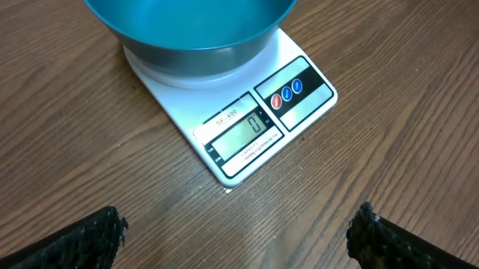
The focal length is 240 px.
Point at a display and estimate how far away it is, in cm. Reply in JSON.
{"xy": [250, 127], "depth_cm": 22.7}
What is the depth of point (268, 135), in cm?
22.9
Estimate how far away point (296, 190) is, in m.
0.230
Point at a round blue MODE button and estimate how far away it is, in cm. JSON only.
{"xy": [296, 85], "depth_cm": 24.5}
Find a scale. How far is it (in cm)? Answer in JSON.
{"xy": [240, 110], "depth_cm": 23.0}
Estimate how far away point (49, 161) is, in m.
0.218
